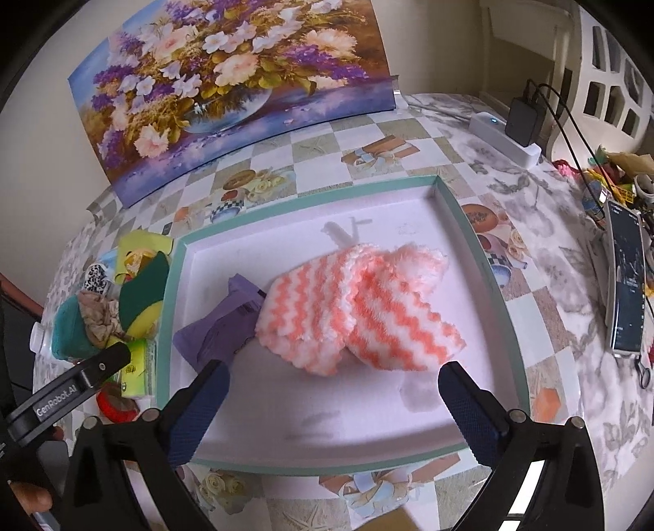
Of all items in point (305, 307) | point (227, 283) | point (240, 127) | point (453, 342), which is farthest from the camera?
point (240, 127)

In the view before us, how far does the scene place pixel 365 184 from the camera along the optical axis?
0.752ft

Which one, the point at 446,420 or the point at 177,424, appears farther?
the point at 446,420

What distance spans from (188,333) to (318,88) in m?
0.40

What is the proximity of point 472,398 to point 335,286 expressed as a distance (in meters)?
0.12

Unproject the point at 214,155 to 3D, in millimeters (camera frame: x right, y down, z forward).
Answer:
(-213, -240, 376)

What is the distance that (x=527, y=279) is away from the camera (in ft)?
0.61

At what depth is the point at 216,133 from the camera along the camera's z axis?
34.7 centimetres

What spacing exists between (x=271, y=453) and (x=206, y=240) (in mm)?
231

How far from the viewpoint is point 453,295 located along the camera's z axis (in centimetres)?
19.4

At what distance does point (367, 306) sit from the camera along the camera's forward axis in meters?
0.17

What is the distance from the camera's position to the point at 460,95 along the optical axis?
14.26 inches

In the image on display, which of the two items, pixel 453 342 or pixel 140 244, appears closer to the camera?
pixel 453 342

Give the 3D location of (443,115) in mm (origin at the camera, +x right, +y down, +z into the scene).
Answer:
(193, -296, 324)

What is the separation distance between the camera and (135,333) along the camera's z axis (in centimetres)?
23.2

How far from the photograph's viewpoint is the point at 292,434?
0.17 metres

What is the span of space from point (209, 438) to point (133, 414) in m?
0.11

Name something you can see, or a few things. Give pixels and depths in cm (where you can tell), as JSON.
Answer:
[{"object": "flower painting", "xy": [229, 86], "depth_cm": 28.9}, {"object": "phone", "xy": [626, 282]}, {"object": "folded orange-and-white zigzag cloth", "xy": [360, 315], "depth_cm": 17.5}, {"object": "crumpled purple packet", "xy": [221, 331], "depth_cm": 18.3}]
